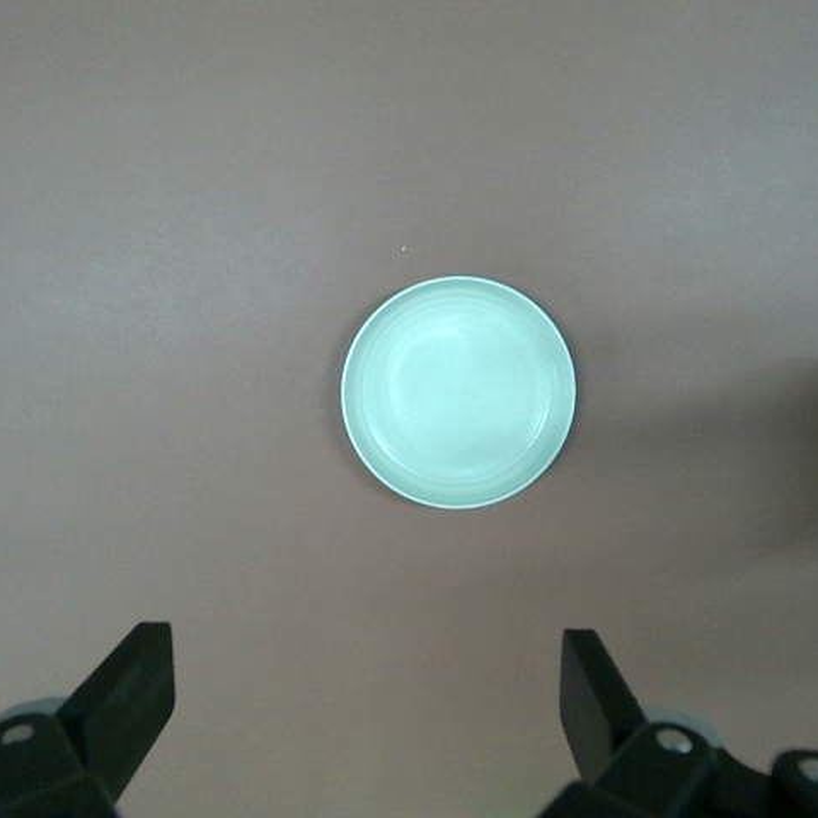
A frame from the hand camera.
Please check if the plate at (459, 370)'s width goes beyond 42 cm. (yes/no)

no

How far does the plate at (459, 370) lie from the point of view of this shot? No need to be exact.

54 cm

